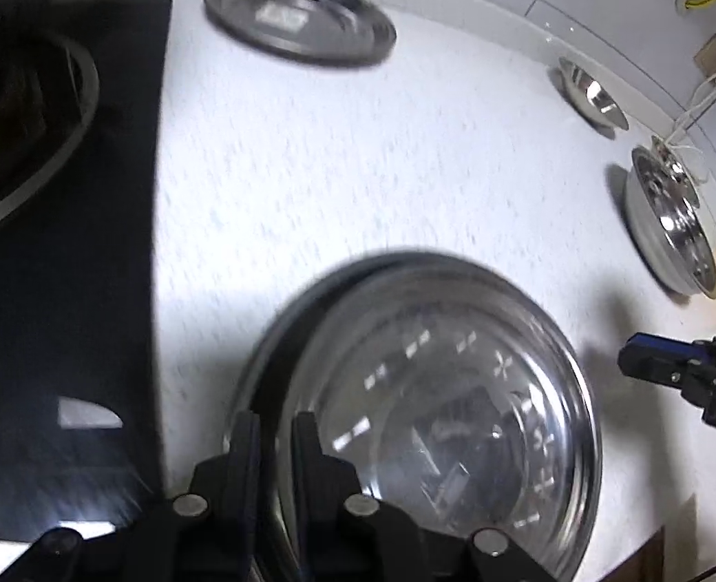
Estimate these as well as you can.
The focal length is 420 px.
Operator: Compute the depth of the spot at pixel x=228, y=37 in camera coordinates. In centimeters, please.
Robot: 28.6cm.
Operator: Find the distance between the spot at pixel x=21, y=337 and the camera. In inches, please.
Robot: 5.6in.
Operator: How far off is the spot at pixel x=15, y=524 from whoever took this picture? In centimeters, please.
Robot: 11.0cm.
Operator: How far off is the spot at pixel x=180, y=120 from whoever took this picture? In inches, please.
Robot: 9.1in.
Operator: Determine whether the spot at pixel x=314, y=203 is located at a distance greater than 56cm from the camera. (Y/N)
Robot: N.
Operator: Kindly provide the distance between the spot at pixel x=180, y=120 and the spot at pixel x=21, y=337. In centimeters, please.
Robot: 16.1cm.
